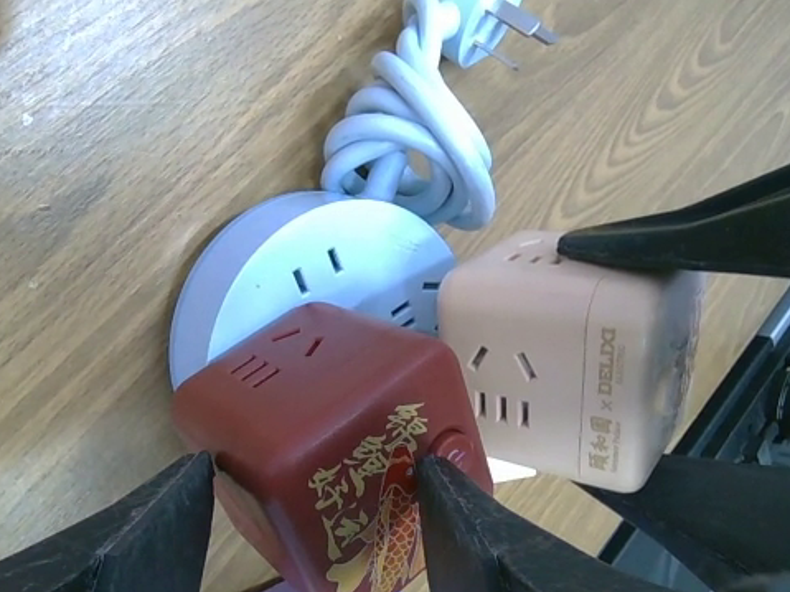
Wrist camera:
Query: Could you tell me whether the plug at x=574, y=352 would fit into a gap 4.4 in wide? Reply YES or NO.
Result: YES
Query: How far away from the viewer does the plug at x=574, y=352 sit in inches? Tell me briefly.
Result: 6.1 in from the camera.
